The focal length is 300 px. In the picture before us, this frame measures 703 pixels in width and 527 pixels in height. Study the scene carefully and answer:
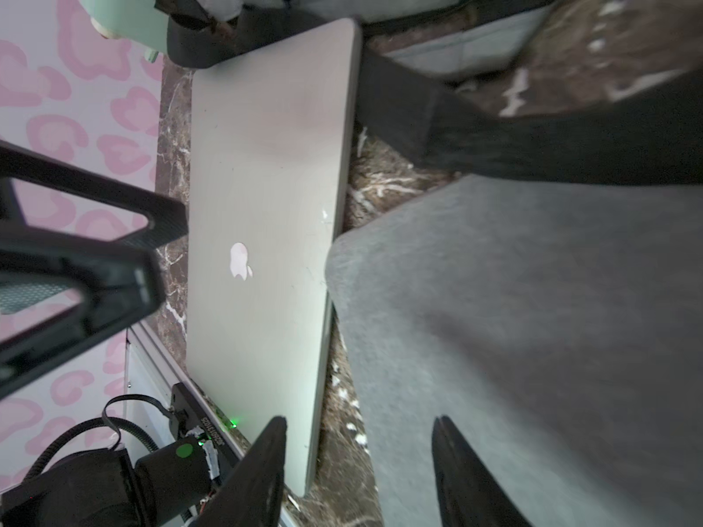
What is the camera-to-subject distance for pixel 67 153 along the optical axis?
1.356 ft

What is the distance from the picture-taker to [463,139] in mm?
120

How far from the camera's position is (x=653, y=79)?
0.107 m

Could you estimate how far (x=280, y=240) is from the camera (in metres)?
0.222

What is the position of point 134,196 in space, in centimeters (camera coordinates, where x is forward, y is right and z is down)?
(12.7, -9.2, -2.6)

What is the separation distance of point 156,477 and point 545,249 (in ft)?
1.224

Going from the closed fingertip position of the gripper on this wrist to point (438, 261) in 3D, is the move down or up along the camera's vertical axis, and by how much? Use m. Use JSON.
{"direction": "up", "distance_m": 0.052}

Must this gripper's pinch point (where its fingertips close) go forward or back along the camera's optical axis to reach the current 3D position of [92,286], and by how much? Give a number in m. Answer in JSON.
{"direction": "back", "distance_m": 0.025}

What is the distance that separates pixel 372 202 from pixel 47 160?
0.149m

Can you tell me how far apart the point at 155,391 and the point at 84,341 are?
45.9 cm

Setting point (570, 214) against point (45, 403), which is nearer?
point (570, 214)

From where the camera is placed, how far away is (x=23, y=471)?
0.489m

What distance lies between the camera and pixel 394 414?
0.488ft

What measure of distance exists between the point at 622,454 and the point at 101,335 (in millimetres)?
153

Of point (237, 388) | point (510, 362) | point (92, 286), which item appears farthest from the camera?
point (237, 388)

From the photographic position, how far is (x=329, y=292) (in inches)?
7.72

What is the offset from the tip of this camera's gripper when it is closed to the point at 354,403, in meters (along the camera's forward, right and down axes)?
(0.111, 0.000, 0.040)

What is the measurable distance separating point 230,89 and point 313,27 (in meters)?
0.103

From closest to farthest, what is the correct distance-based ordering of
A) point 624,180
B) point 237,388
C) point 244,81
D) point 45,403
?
point 624,180
point 244,81
point 237,388
point 45,403

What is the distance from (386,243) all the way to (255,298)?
14.8 cm

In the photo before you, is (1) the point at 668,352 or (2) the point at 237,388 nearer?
(1) the point at 668,352

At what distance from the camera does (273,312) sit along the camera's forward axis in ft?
0.770

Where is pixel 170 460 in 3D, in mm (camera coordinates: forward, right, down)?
(301, -183, 185)

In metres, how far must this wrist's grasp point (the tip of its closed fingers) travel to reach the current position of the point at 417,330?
0.055

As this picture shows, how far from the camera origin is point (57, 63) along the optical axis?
0.381m

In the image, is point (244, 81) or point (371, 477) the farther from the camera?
point (244, 81)

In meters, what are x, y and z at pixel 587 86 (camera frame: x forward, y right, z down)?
(0.119, 0.097, -0.067)
